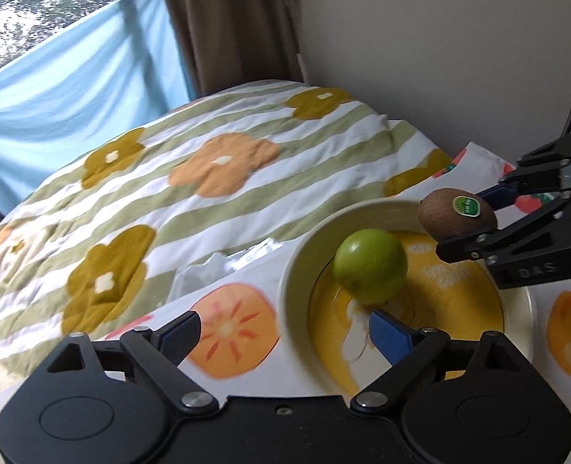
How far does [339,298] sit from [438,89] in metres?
0.830

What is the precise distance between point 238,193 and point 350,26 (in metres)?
0.788

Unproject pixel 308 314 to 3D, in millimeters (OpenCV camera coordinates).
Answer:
(18, 62, 219)

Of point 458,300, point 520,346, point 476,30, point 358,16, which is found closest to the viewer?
point 520,346

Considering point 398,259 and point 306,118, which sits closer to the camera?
point 398,259

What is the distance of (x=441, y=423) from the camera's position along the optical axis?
0.152ft

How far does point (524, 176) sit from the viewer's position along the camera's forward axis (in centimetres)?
16.1

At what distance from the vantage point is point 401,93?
2.898 ft

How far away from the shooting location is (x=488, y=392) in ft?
0.174

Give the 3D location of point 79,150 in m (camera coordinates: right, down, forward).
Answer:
(-0.986, -0.406, 1.137)

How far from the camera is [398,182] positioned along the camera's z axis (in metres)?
0.591

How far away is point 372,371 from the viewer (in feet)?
0.602

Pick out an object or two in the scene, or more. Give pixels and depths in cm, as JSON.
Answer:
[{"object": "striped flower quilt", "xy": [218, 162], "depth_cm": 74.0}, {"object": "persimmon-print cloth", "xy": [234, 329], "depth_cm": 22.8}]

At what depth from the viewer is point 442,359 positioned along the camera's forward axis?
0.278ft

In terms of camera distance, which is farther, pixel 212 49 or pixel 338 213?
pixel 212 49

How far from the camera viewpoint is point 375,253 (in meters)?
0.198

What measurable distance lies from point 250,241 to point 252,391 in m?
0.368

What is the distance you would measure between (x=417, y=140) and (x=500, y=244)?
58.9cm
